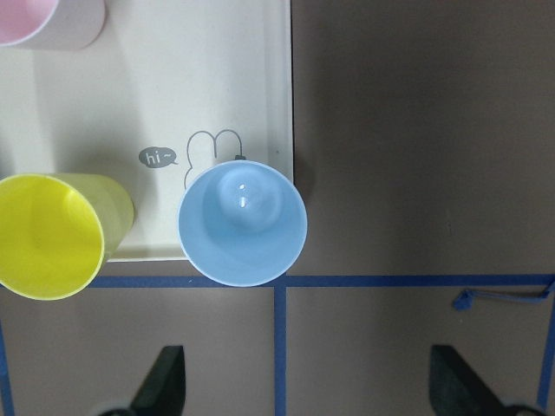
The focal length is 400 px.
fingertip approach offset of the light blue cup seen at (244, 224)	13.4 centimetres
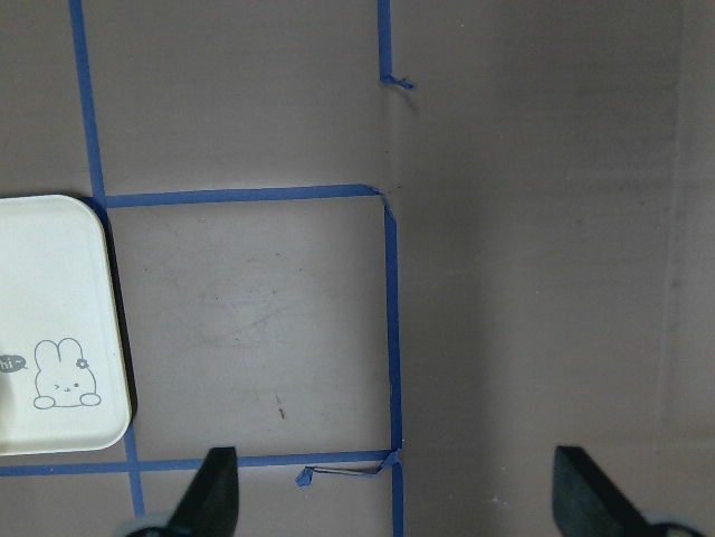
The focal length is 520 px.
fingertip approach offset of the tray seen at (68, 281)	27.9 centimetres
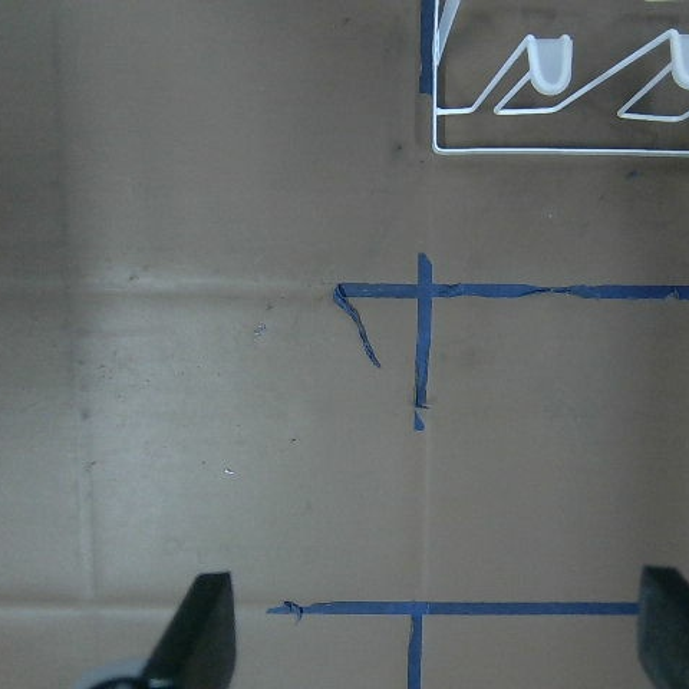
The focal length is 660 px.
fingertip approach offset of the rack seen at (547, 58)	15.8 centimetres
